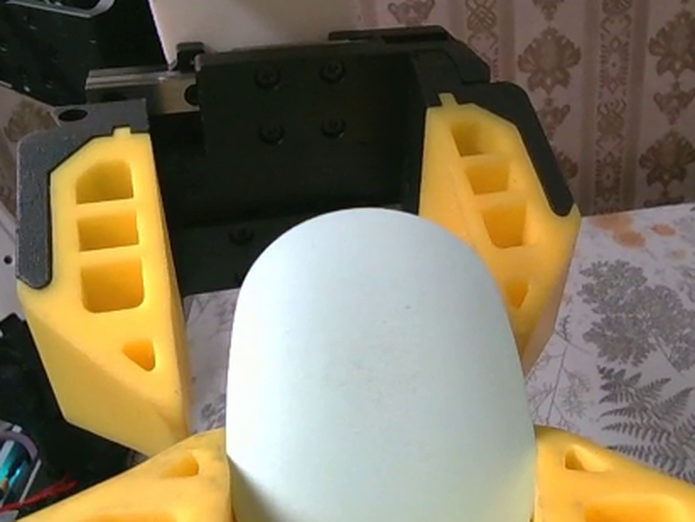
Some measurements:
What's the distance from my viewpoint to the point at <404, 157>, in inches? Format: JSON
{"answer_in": 6.7}

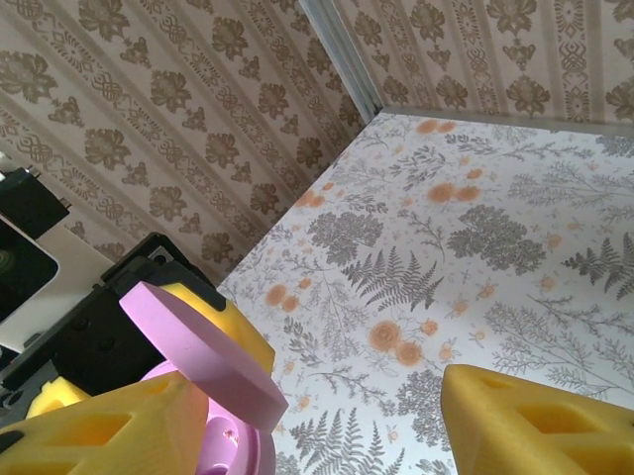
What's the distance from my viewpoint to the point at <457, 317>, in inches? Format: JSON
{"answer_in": 17.7}

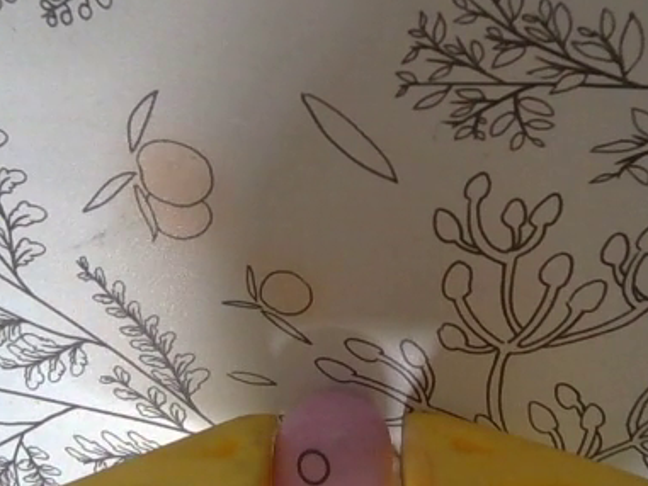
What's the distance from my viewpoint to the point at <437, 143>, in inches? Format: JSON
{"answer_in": 2.8}

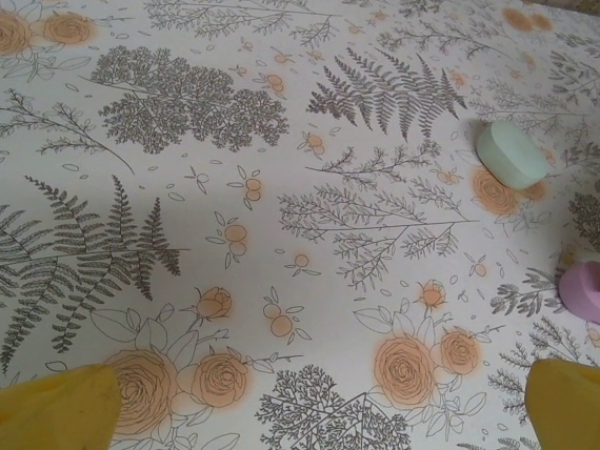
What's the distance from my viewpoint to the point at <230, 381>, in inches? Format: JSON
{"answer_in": 8.3}

